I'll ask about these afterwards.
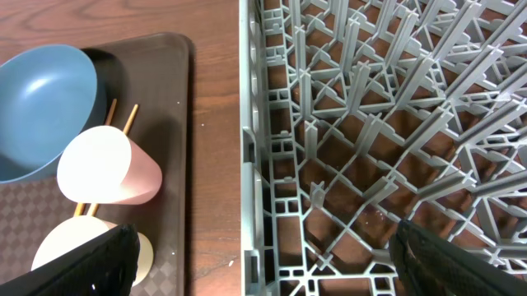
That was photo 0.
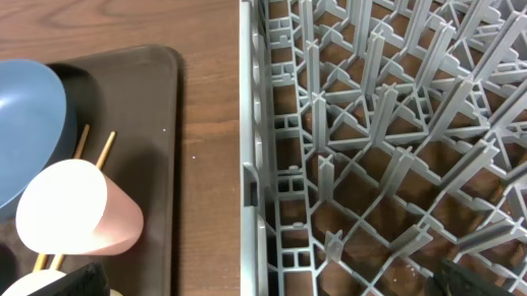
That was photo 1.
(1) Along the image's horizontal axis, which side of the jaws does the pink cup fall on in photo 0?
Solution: left
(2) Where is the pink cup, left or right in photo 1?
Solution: left
